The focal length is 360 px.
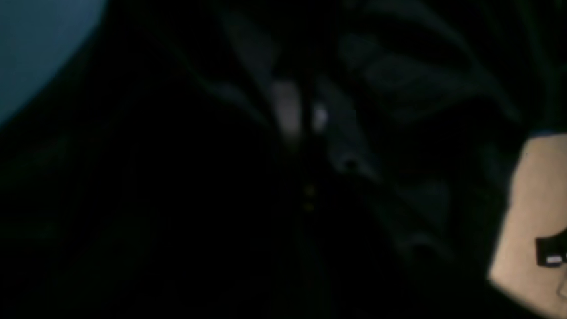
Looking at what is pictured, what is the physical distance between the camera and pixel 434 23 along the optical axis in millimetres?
165

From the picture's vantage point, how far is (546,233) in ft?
4.901

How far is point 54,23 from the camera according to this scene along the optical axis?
12.6 cm

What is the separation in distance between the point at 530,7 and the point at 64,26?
0.846 feet

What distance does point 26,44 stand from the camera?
4.80 inches

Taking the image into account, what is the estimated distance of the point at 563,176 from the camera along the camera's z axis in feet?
5.154

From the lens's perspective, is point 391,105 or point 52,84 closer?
point 52,84

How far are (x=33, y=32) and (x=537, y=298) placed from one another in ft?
5.876

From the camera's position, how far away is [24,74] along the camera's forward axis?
0.121 meters

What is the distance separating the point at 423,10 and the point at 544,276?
1705mm

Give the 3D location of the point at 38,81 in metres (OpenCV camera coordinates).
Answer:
(-0.084, -0.027, 0.120)

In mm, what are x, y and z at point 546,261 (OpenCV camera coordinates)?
(1038, 400, 1452)

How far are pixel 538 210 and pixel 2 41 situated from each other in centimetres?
178.4

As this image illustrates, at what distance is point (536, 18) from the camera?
0.225 metres

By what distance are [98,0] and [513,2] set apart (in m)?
0.231

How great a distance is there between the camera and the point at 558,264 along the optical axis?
1.485 metres

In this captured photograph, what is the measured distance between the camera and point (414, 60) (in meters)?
0.162

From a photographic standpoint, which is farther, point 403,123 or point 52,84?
point 403,123

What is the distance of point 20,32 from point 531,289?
1.757 m

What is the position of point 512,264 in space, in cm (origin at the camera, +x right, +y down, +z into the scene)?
(86.0, 39.3, 138.6)
